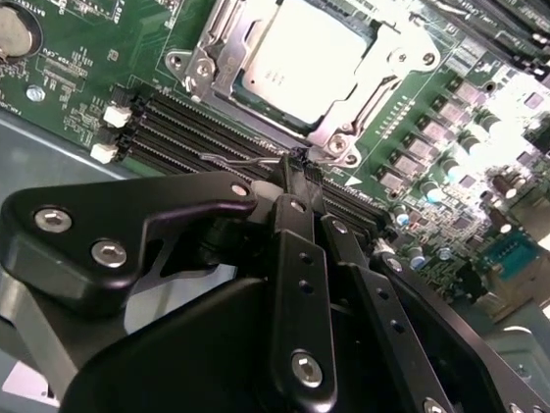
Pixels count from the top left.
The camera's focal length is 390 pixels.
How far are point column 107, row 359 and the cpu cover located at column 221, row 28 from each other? about 136 mm
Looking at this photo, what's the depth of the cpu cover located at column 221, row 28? about 155 mm
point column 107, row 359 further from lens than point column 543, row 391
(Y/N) N
